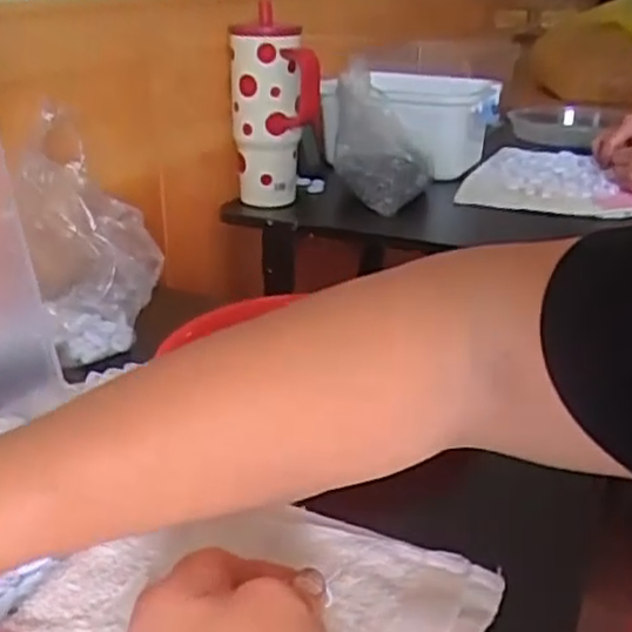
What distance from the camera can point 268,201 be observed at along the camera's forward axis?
100.6cm

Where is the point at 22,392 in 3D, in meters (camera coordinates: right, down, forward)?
(-0.199, 0.052, 0.543)

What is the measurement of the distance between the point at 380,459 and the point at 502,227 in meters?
0.744

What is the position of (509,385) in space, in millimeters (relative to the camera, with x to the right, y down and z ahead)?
(77, 28, 320)

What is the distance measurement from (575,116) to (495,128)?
29.9 centimetres

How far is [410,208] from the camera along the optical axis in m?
1.019

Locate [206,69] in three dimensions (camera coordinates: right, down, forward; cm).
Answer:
(-12.4, -27.7, 89.4)

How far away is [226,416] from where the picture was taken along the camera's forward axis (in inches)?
12.00

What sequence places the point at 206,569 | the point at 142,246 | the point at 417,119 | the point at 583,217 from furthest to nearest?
the point at 417,119
the point at 583,217
the point at 142,246
the point at 206,569

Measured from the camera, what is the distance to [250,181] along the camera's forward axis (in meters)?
0.994

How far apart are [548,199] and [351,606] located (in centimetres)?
78.9

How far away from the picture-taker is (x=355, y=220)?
0.966 meters

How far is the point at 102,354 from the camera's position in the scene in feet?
2.019

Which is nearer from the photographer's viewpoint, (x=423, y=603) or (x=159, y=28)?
(x=423, y=603)

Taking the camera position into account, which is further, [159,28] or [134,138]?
[134,138]

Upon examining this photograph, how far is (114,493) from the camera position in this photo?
11.65 inches

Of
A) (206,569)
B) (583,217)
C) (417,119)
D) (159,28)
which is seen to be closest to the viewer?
(206,569)

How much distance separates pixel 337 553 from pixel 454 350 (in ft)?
0.483

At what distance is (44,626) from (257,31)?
743mm

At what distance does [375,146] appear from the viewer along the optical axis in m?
1.041

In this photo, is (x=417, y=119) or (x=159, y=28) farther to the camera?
(x=417, y=119)

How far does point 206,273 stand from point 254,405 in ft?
2.616

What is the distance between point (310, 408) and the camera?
311 millimetres
